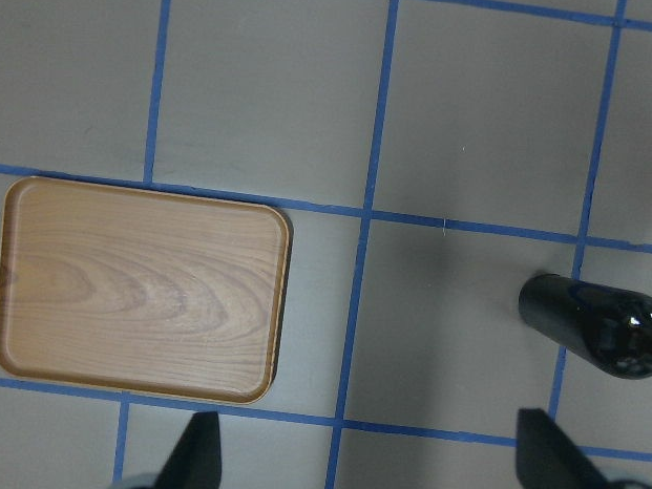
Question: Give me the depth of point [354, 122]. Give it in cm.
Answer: It's roughly 53.0 centimetres from the lens.

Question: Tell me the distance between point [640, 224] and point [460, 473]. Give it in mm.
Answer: Around 350 millimetres, point to point.

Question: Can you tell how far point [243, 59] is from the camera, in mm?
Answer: Maybe 525 millimetres.

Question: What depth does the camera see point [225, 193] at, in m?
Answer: The depth is 0.535 metres.

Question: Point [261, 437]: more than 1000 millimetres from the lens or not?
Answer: no

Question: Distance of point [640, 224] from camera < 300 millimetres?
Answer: no

